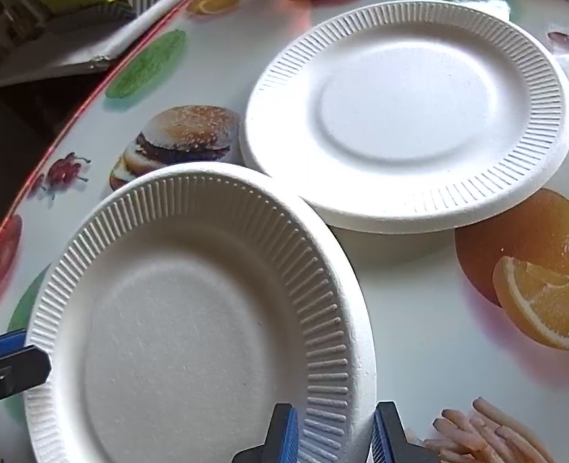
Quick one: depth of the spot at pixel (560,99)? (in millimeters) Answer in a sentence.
The spot at pixel (560,99) appears at a camera distance of 160 millimeters.
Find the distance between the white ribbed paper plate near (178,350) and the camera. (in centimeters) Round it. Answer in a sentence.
The white ribbed paper plate near (178,350) lies at roughly 15 centimeters from the camera.
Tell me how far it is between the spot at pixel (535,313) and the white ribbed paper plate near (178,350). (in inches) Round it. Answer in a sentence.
The segment joining the spot at pixel (535,313) and the white ribbed paper plate near (178,350) has a length of 6 inches.
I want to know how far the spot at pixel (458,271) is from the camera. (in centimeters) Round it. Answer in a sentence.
In camera coordinates, the spot at pixel (458,271) has a depth of 15 centimeters.
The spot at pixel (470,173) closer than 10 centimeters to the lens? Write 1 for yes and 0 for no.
0
